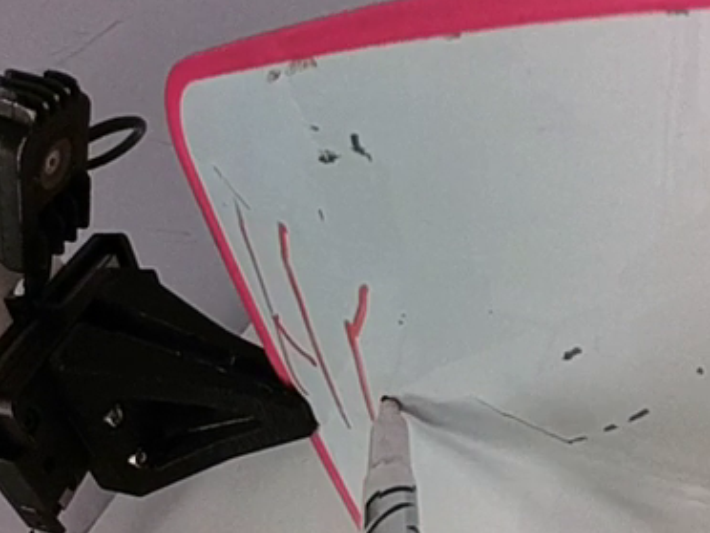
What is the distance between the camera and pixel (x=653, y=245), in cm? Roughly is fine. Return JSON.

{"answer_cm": 7}

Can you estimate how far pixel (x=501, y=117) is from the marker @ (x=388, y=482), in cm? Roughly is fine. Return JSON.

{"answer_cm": 7}

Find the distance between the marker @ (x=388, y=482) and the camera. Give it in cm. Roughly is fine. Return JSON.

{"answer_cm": 11}

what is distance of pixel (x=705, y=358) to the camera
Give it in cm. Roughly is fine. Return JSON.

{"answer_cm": 7}

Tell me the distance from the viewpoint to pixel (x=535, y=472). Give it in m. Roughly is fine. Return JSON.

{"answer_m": 0.12}

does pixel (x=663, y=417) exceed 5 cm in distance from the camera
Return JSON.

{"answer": true}

